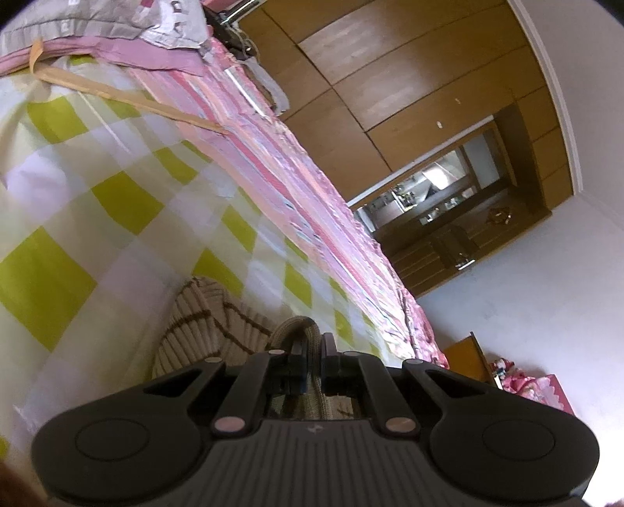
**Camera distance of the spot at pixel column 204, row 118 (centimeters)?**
approximately 46.1 centimeters

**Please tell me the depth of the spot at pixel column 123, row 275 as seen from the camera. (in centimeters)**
approximately 16.4 centimeters

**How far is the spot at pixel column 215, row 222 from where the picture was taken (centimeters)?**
approximately 29.8 centimeters

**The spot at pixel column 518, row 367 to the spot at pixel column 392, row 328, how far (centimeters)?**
approximately 164.3 centimeters

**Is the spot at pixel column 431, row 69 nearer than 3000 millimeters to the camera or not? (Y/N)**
Y

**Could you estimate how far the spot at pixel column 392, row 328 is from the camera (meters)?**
approximately 0.770 meters

